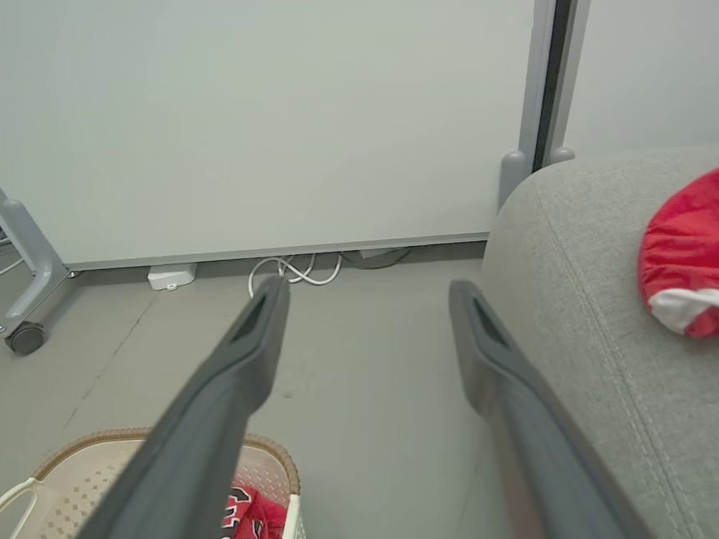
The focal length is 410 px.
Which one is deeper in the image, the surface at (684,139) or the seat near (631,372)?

the surface at (684,139)

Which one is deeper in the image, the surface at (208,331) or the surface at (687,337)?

the surface at (208,331)

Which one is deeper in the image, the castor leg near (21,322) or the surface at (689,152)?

the castor leg near (21,322)

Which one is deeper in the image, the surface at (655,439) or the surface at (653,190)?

the surface at (653,190)

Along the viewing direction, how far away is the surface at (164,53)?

23.5 in

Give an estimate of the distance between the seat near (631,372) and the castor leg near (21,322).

38.0 in

